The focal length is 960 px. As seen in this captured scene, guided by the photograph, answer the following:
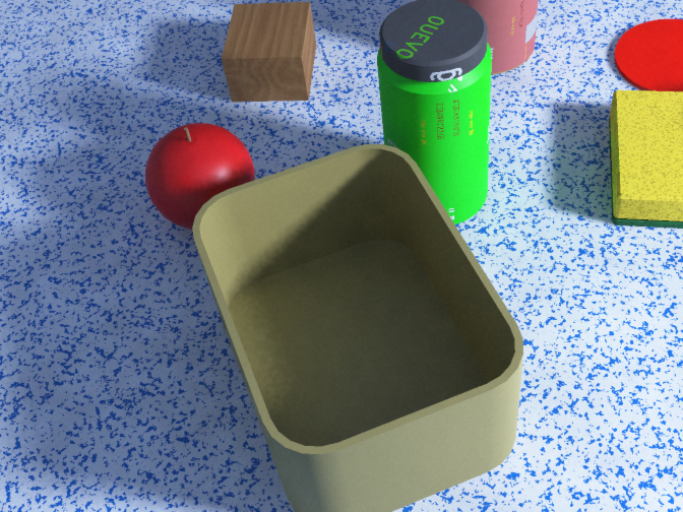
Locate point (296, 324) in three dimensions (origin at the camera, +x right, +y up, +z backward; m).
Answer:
(-0.028, -0.042, -0.591)

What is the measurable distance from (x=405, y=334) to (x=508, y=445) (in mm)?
99

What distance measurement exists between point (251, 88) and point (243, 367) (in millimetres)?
306

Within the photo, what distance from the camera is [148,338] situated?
0.599 m

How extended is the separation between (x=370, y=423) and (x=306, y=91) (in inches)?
11.20

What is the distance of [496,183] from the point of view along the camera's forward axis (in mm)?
654

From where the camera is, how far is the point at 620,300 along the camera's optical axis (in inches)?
22.92

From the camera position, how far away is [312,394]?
0.558 meters

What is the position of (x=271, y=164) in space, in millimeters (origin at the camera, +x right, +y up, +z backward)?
(-50, 66, -687)

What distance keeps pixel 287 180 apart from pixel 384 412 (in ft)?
0.480

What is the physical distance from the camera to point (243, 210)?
1.859ft

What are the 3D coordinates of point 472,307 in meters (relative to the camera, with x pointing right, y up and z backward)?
(0.073, -0.029, -0.530)

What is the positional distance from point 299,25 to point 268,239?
0.205 metres

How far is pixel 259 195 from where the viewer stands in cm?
56.2

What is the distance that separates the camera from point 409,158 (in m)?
0.556

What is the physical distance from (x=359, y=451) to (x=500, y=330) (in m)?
0.101

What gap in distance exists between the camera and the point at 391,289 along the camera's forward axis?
1.973ft

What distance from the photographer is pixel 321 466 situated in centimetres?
45.1
